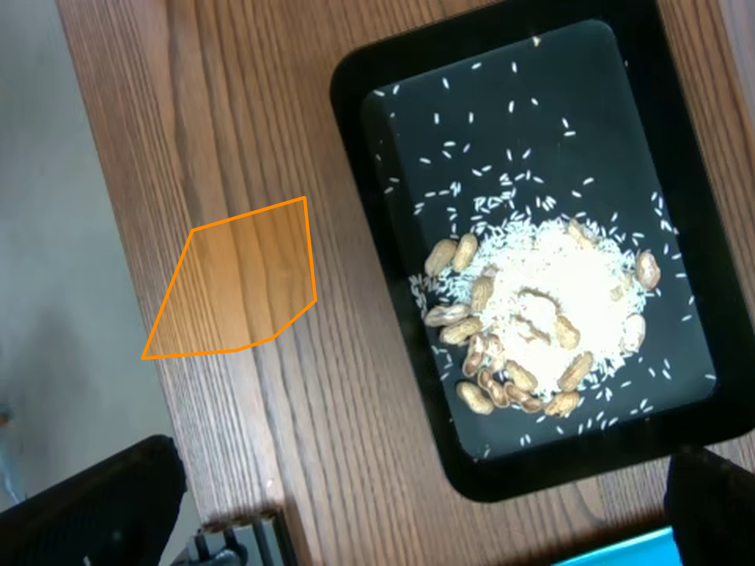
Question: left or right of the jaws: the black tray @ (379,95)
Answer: I'd say left.

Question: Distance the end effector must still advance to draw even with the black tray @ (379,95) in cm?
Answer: Estimated 27.5 cm.

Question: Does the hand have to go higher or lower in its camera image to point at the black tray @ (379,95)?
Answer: It's up.

